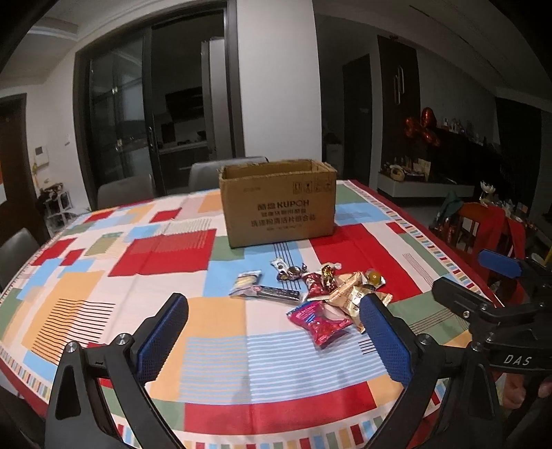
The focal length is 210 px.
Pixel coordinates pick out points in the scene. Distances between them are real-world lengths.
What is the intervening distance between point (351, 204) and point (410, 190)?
6.982 ft

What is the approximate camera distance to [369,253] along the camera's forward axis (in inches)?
15.94

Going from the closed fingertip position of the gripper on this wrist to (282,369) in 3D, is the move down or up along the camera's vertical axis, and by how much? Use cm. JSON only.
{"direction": "down", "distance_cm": 12.3}

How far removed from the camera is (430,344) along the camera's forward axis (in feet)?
0.190

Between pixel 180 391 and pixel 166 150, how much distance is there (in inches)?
146.05

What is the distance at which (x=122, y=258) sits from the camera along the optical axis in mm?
426

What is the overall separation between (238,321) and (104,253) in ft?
1.491

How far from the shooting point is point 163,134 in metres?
3.253

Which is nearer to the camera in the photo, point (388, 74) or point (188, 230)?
point (188, 230)

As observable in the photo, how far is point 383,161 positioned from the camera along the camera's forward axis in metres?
2.360

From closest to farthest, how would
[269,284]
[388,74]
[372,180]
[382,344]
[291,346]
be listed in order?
[382,344] → [291,346] → [269,284] → [388,74] → [372,180]

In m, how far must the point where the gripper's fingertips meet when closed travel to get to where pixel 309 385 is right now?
0.154

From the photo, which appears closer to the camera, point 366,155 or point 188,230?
point 188,230

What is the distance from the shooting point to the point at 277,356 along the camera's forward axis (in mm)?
230

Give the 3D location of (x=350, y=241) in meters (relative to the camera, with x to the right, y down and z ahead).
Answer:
(0.170, 0.015, 0.447)

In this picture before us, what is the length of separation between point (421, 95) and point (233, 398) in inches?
132.91

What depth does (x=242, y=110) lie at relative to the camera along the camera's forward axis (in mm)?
1316

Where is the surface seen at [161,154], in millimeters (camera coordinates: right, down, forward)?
(-1903, -1377, 3081)

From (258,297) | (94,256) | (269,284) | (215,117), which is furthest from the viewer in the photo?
(215,117)

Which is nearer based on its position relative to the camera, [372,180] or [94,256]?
[94,256]

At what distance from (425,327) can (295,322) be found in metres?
0.199

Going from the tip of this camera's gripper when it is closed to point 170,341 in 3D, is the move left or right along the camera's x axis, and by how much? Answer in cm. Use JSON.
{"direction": "left", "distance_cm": 4.9}

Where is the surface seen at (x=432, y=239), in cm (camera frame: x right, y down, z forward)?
(40.0, 1.2, 42.3)

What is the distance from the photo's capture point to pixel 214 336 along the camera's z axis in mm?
257

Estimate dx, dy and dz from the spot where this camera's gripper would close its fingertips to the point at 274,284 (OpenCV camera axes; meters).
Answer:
(0.003, 0.047, 0.216)

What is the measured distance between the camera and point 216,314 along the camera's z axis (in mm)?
293

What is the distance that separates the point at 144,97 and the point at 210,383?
73.56 inches
